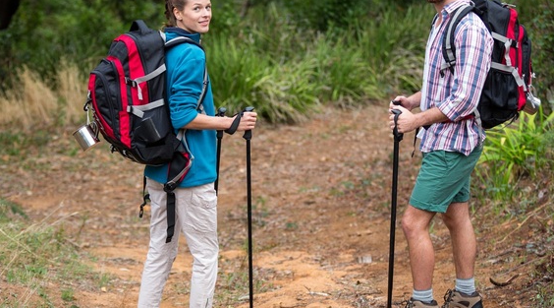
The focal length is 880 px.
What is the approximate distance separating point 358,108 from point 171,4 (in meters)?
8.35

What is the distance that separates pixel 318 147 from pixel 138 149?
6.80m

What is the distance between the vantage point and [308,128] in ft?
39.4

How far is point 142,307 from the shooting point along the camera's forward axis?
4987mm

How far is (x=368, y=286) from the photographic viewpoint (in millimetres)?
6419

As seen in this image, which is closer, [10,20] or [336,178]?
[336,178]

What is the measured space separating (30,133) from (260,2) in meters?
8.99

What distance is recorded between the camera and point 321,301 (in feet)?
19.8

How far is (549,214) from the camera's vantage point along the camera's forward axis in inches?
261

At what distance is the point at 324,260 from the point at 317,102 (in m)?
5.49

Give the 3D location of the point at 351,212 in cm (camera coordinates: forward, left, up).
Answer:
(861, -73, -57)

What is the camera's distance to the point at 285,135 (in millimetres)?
11690

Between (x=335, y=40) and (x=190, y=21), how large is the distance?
1059 cm

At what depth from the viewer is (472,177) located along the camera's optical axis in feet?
26.3

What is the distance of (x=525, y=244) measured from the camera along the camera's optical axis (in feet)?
21.0

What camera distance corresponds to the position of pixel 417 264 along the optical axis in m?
4.94

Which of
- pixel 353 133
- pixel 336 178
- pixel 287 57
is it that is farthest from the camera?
pixel 287 57

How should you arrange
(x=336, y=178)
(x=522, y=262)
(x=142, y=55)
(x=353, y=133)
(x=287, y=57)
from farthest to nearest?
(x=287, y=57) > (x=353, y=133) > (x=336, y=178) > (x=522, y=262) > (x=142, y=55)

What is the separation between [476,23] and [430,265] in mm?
1364

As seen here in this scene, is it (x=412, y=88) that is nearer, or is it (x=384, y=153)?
(x=384, y=153)

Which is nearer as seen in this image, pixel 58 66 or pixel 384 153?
pixel 384 153

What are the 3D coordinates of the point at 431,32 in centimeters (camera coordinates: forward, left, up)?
(490, -86, 67)

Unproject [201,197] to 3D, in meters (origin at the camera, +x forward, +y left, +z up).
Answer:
(4.75, 0.41, -0.23)
